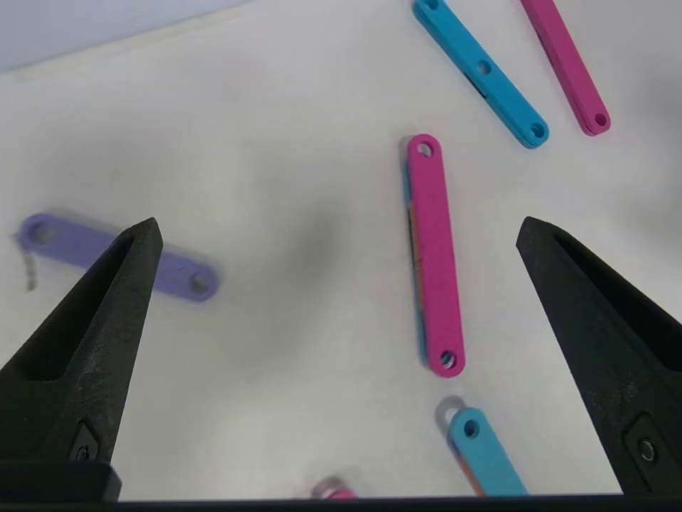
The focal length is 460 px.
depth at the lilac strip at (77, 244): 7.4 inches.
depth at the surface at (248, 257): 8.8 inches.
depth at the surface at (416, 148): 9.9 inches.
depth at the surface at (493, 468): 9.2 inches.
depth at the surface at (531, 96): 11.8 inches.
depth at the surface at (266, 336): 8.6 inches.
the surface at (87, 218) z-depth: 8.0 inches.
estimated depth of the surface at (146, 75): 8.8 inches.
